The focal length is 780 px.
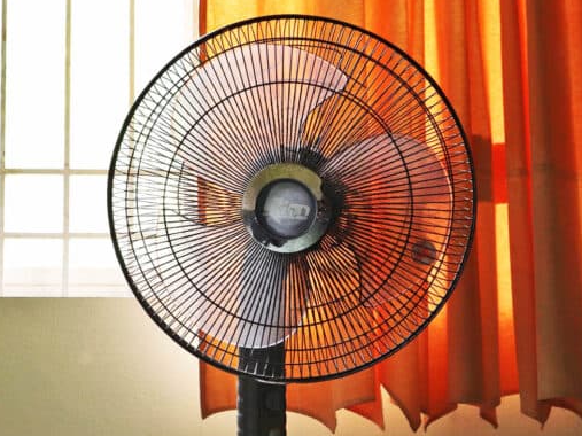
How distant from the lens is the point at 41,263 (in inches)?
66.4

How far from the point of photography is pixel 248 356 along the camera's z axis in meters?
1.08

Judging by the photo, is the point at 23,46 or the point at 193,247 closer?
the point at 193,247

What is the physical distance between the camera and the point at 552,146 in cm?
152

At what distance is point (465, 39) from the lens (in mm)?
1515

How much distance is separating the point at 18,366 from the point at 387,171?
0.92 metres

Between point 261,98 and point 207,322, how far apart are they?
0.32 metres

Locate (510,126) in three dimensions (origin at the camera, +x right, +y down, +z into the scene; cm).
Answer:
(42, -17, 151)

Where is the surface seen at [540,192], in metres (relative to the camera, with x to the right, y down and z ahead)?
(0.47, -0.05, 1.50)

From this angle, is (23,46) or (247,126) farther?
(23,46)

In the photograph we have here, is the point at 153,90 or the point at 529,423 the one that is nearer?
the point at 153,90

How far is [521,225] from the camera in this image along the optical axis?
1.50 metres

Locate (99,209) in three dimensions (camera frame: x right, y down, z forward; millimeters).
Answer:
(-423, -19, 1705)

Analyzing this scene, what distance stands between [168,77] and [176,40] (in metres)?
0.67

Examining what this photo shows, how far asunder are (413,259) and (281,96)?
0.94 ft

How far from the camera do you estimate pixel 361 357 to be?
1.12 m

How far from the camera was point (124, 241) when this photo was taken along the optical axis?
1.42 metres

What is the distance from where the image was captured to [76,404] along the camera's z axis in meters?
1.57

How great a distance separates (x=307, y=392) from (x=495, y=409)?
0.37 meters

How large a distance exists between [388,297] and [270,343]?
0.18 metres

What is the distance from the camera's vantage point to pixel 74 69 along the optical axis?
1.72m
